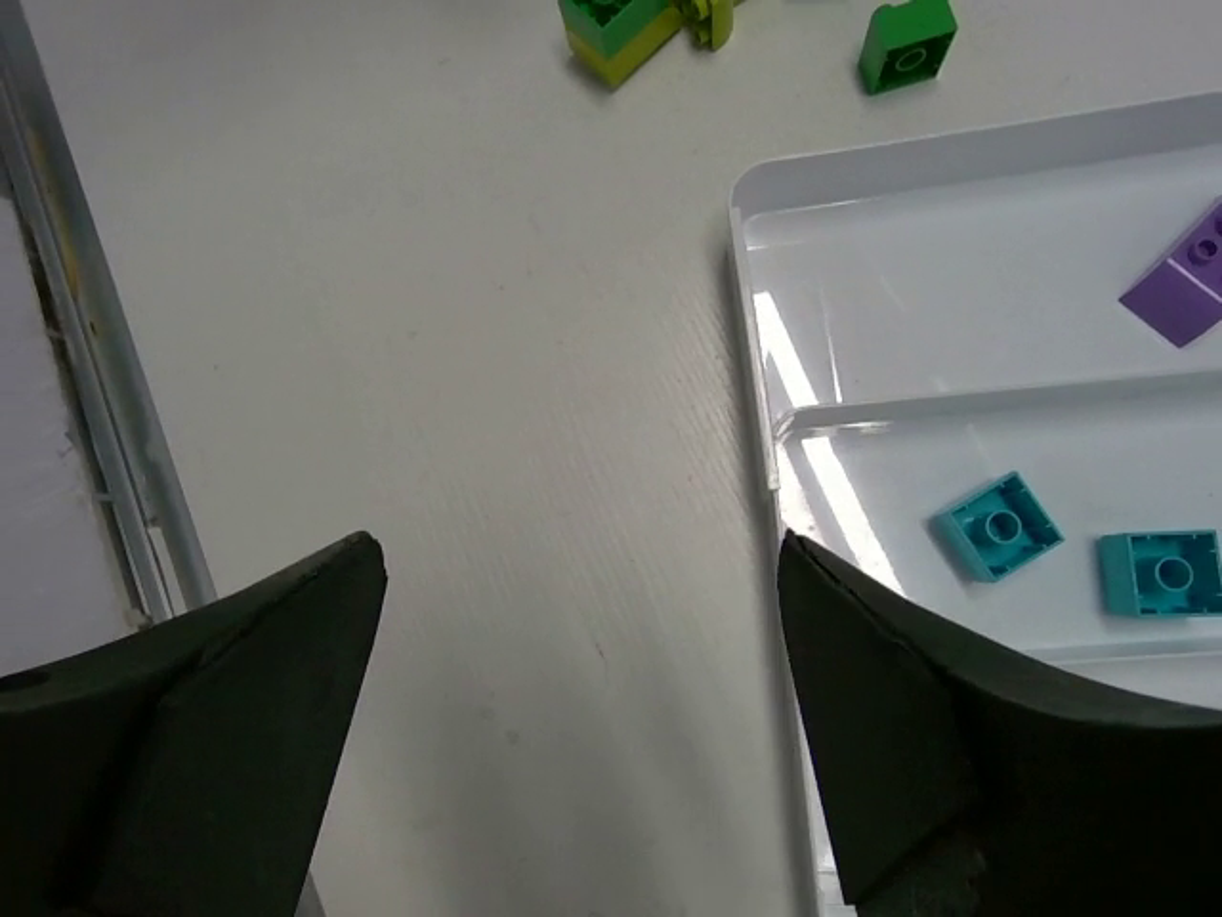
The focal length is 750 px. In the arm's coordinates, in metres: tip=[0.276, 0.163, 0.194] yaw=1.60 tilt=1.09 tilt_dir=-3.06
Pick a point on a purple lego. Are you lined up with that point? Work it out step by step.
Purple lego: at (1177, 297)
Going straight down, the gripper lands at: (640, 588)
Error right in the image ≈ 0.220 m
Error up in the image ≈ 0.115 m
Image right, in the arm's axes = (cos(yaw), sin(yaw)) = (cos(1.60), sin(1.60)) = (-0.029, 1.000)
Image up, in the arm's axes = (-sin(yaw), cos(yaw)) = (-1.000, -0.029)
Move = error right · image right + error up · image up = 0.220 · (-0.029, 1.000) + 0.115 · (-1.000, -0.029) = (-0.121, 0.217) m
Goal = tip + move = (0.276, 0.163) + (-0.121, 0.217) = (0.155, 0.380) m
Length of the move = √((-0.121)² + 0.217²) = 0.248 m
Lined up (within 0.02 m)? 0.248 ≥ 0.02, so no
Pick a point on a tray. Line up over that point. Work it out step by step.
Tray: at (944, 342)
Going straight down, the gripper lands at: (640, 588)
Error right in the image ≈ 0.133 m
Error up in the image ≈ 0.104 m
Image right, in the arm's axes = (cos(yaw), sin(yaw)) = (cos(1.60), sin(1.60)) = (-0.029, 1.000)
Image up, in the arm's axes = (-sin(yaw), cos(yaw)) = (-1.000, -0.029)
Move = error right · image right + error up · image up = 0.133 · (-0.029, 1.000) + 0.104 · (-1.000, -0.029) = (-0.108, 0.130) m
Goal = tip + move = (0.276, 0.163) + (-0.108, 0.130) = (0.168, 0.293) m
Length of the move = √((-0.108)² + 0.130²) = 0.169 m
Already lined up (within 0.02 m)? 0.169 ≥ 0.02, so no
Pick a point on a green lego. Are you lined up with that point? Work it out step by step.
Green lego: at (909, 37)
Going straight down, the gripper lands at: (640, 588)
Error right in the image ≈ 0.119 m
Error up in the image ≈ 0.229 m
Image right, in the arm's axes = (cos(yaw), sin(yaw)) = (cos(1.60), sin(1.60)) = (-0.029, 1.000)
Image up, in the arm's axes = (-sin(yaw), cos(yaw)) = (-1.000, -0.029)
Move = error right · image right + error up · image up = 0.119 · (-0.029, 1.000) + 0.229 · (-1.000, -0.029) = (-0.232, 0.112) m
Goal = tip + move = (0.276, 0.163) + (-0.232, 0.112) = (0.044, 0.275) m
Length of the move = √((-0.232)² + 0.112²) = 0.258 m
Lined up (within 0.02 m)? 0.258 ≥ 0.02, so no
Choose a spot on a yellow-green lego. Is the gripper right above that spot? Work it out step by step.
Yellow-green lego: at (617, 67)
Going straight down, the gripper lands at: (640, 588)
Error right in the image ≈ -0.008 m
Error up in the image ≈ 0.239 m
Image right, in the arm's axes = (cos(yaw), sin(yaw)) = (cos(1.60), sin(1.60)) = (-0.029, 1.000)
Image up, in the arm's axes = (-sin(yaw), cos(yaw)) = (-1.000, -0.029)
Move = error right · image right + error up · image up = -0.008 · (-0.029, 1.000) + 0.239 · (-1.000, -0.029) = (-0.239, -0.015) m
Goal = tip + move = (0.276, 0.163) + (-0.239, -0.015) = (0.037, 0.148) m
Length of the move = √((-0.239)² + (-0.015)²) = 0.239 m
Lined up (within 0.02 m)? 0.239 ≥ 0.02, so no
